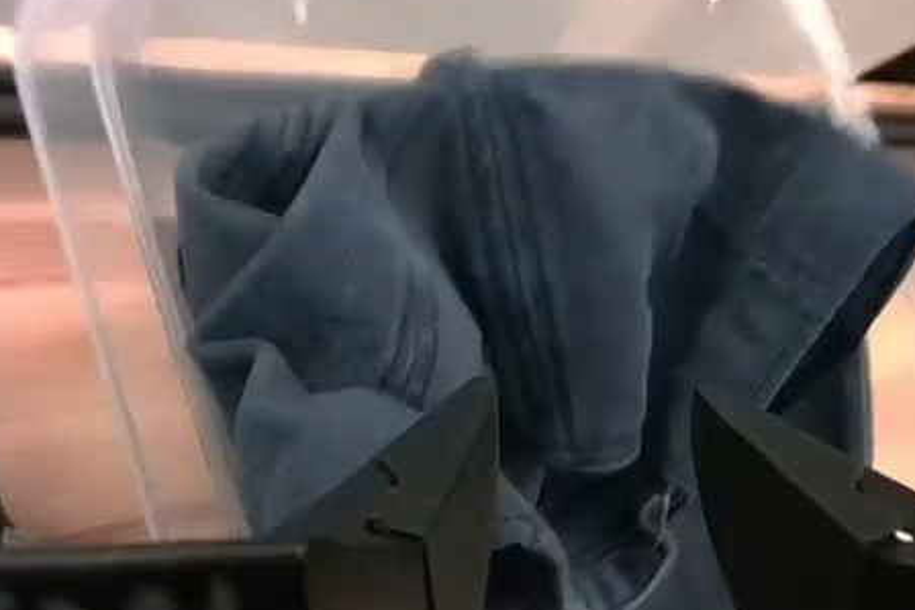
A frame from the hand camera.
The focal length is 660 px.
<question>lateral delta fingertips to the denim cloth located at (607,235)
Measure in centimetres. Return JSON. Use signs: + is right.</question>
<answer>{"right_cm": 0.5}</answer>
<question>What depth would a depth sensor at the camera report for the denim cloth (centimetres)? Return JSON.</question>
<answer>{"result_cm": 15.5}</answer>
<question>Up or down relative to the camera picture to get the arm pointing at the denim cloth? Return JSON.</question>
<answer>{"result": "up"}</answer>
